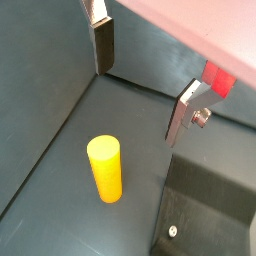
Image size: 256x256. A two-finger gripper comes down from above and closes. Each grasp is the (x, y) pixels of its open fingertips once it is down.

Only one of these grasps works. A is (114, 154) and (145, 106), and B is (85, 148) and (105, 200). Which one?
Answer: B

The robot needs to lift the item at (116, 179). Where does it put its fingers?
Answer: [[103, 204], [110, 135]]

